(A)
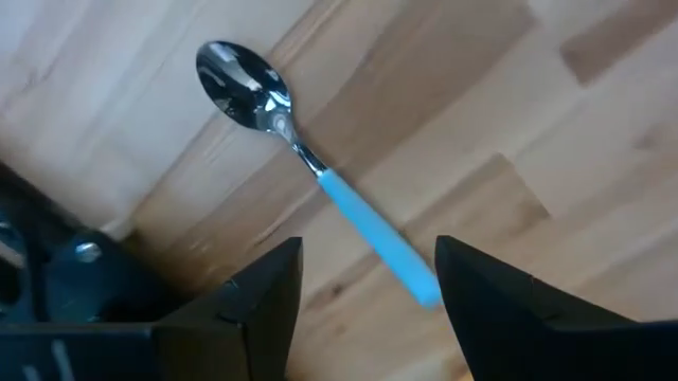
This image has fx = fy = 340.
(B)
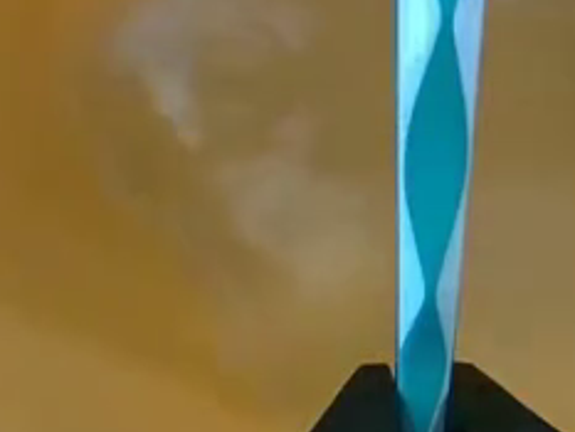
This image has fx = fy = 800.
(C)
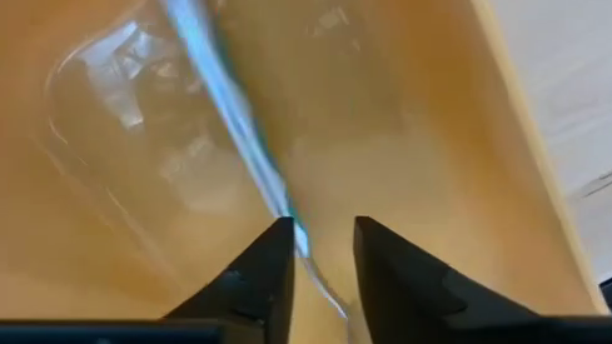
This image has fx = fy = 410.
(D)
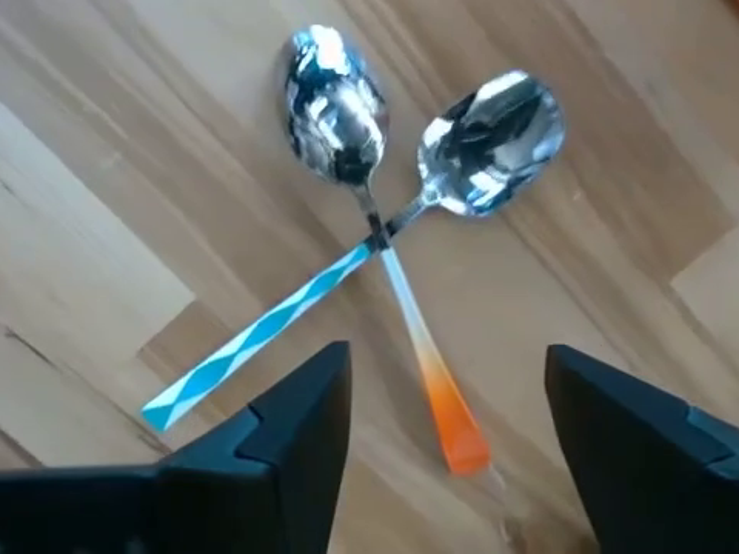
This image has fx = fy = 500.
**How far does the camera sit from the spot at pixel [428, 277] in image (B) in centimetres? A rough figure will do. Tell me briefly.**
About 8 centimeters.

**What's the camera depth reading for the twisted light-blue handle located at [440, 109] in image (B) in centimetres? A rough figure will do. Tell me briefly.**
Roughly 8 centimeters.

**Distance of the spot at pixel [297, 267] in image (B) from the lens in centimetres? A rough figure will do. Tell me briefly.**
Estimated at 17 centimeters.

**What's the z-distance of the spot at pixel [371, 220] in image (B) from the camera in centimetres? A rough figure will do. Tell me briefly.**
The depth is 16 centimeters.

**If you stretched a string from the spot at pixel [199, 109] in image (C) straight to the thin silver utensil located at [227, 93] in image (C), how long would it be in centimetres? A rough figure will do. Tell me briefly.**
The distance is about 1 centimeter.

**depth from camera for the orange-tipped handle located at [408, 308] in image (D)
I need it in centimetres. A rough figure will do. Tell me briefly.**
Its depth is about 18 centimeters.

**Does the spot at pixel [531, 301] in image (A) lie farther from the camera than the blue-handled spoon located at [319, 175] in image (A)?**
No.

